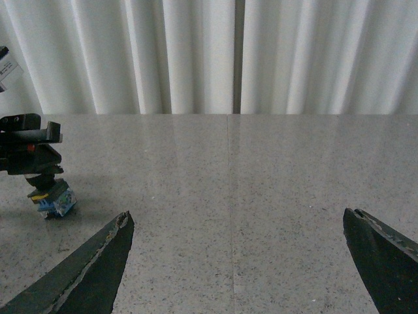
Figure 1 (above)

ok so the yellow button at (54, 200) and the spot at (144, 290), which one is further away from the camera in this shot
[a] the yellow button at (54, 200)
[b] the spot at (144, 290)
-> [a] the yellow button at (54, 200)
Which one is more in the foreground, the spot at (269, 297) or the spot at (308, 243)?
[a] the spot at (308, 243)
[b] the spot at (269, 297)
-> [b] the spot at (269, 297)
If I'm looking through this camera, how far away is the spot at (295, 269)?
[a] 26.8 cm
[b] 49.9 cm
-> [a] 26.8 cm
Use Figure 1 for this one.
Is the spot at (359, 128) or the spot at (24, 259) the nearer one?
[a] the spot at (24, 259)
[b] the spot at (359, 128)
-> [a] the spot at (24, 259)
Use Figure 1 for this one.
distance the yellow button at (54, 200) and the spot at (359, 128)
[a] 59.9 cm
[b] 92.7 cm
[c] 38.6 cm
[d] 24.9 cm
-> [a] 59.9 cm
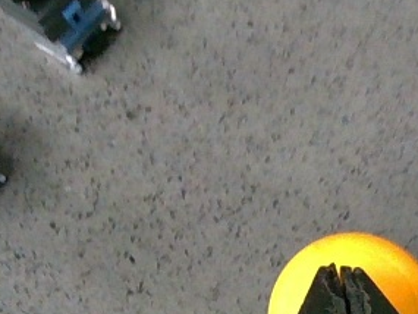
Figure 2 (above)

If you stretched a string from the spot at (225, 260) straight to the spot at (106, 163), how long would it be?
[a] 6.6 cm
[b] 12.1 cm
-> [a] 6.6 cm
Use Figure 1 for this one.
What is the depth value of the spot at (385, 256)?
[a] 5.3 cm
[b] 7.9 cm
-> [b] 7.9 cm
